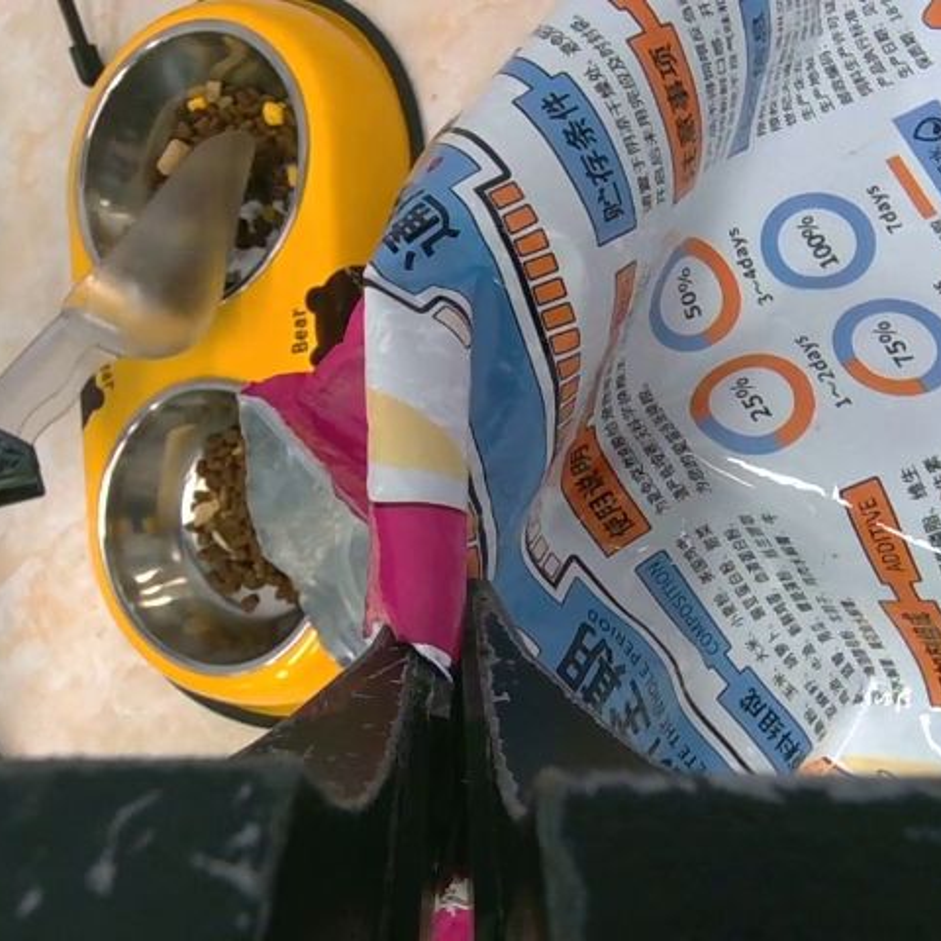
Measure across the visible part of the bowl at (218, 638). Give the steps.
True size ≈ 13.6 cm
Edges: (148, 404), (230, 674)
Size in the image = √((230 - 148)² + (674 - 404)²) = 282 px
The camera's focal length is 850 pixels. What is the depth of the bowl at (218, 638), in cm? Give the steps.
Depth = focal length · true size / size in the image = 850 · 13.6 / 282 = 41.0 cm
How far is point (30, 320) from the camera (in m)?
0.501
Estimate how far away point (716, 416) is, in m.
0.218
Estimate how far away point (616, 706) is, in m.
0.179
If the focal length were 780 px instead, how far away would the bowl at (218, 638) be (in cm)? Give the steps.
Depth = focal length · true size / size in the image = 780 · 13.6 / 282 = 37.6 cm
